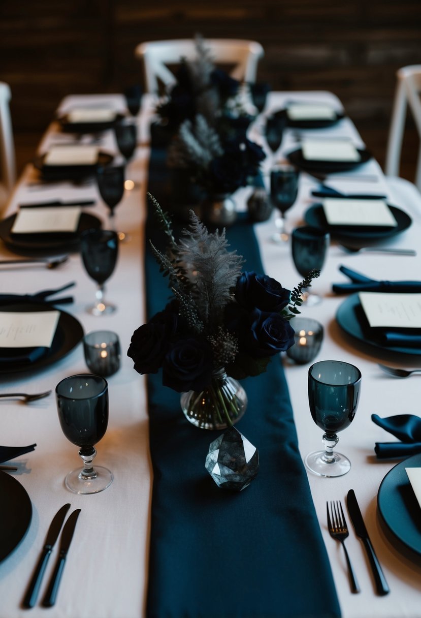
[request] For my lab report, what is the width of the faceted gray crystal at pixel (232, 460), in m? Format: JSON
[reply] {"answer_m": 0.08}
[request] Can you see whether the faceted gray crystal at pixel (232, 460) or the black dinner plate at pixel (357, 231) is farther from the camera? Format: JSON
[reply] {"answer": "black dinner plate"}
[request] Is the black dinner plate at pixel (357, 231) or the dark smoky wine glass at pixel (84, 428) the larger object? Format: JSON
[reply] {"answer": "black dinner plate"}
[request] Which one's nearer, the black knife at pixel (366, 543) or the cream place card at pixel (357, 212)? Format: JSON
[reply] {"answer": "black knife"}
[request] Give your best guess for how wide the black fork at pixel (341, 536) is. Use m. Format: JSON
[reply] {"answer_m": 0.02}
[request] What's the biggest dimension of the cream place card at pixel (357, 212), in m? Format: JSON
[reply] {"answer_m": 0.17}
